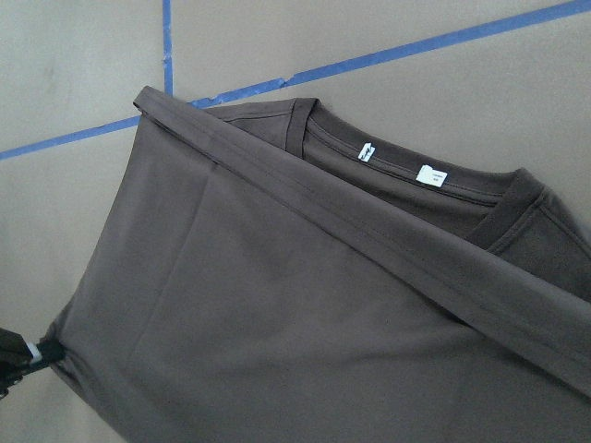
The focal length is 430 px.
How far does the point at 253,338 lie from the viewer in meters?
0.362

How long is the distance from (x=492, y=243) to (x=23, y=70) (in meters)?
0.569

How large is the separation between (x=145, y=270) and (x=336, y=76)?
255 millimetres

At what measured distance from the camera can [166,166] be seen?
41.9 centimetres

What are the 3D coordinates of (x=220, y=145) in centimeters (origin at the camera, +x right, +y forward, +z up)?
(-7.1, 39.4, 6.9)

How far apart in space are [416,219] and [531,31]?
15.5cm

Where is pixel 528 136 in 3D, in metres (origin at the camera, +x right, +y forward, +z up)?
(0.161, 0.296, 0.058)

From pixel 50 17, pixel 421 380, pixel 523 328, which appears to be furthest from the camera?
pixel 50 17

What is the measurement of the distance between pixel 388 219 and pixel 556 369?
14.6 centimetres

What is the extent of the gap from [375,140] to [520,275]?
14.3 cm

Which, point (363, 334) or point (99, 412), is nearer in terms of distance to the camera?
point (363, 334)

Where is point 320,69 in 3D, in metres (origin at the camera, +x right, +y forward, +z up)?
(0.021, 0.365, 0.129)

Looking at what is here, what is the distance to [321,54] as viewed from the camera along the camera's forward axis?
0.366 m

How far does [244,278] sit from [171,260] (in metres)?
0.082

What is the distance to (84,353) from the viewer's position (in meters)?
0.434

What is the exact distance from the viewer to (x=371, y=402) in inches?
12.48

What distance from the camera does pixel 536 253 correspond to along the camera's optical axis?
286mm

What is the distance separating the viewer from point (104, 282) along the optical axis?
43.5cm

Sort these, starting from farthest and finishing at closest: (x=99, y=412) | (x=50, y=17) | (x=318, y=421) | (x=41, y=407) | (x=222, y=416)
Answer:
(x=50, y=17) > (x=41, y=407) > (x=99, y=412) > (x=222, y=416) > (x=318, y=421)

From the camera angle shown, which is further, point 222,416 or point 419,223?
point 222,416

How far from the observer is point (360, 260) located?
330mm

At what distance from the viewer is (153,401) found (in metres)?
0.395

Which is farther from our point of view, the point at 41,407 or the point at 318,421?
the point at 41,407
